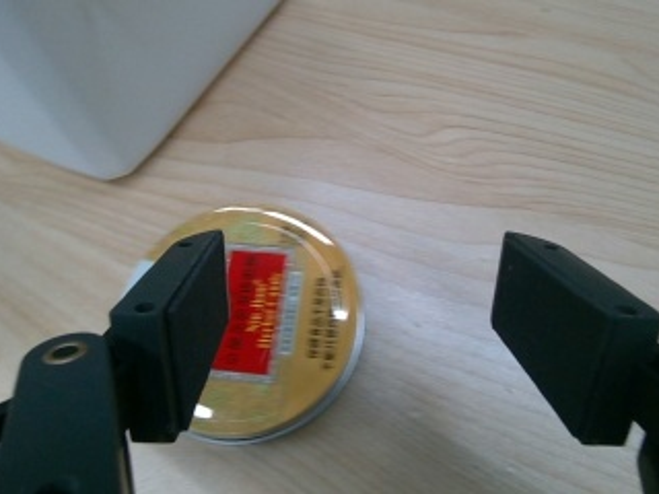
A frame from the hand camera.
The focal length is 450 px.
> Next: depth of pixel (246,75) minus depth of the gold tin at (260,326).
8.2 cm.
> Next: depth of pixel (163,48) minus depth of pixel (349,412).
2.6 cm.
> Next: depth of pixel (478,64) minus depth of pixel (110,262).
4.0 cm.
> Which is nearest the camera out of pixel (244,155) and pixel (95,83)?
Pixel (95,83).
